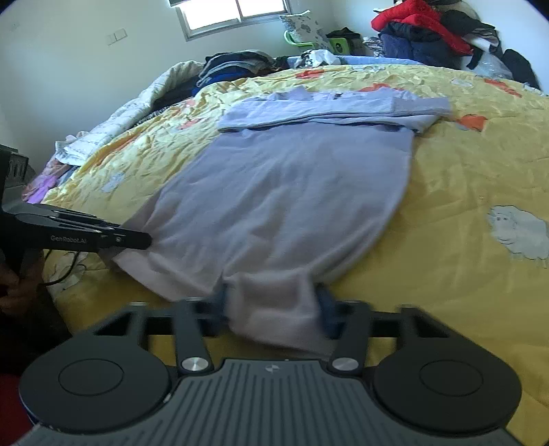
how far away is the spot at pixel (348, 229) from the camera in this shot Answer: About 0.186 metres.
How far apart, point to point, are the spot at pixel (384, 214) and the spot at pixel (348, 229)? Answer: About 0.032 metres.
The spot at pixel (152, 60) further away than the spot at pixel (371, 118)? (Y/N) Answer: Y.
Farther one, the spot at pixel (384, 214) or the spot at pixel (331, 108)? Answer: The spot at pixel (331, 108).
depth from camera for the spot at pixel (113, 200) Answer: About 0.353 metres.
